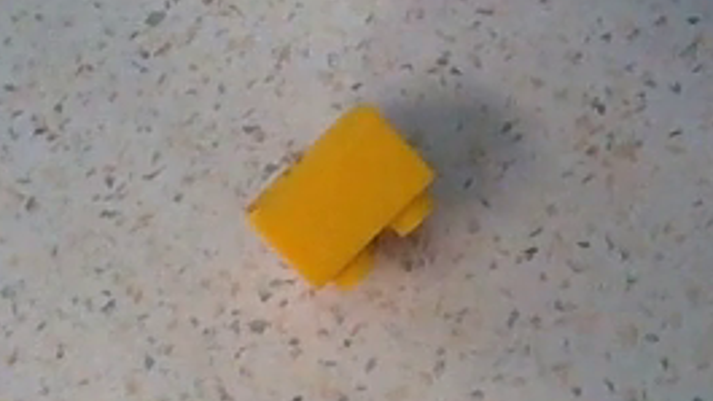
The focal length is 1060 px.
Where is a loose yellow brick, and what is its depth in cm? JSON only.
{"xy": [340, 195], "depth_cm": 20.0}
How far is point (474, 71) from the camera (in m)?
0.23
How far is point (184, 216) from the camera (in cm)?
23.9
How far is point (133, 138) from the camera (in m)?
0.25
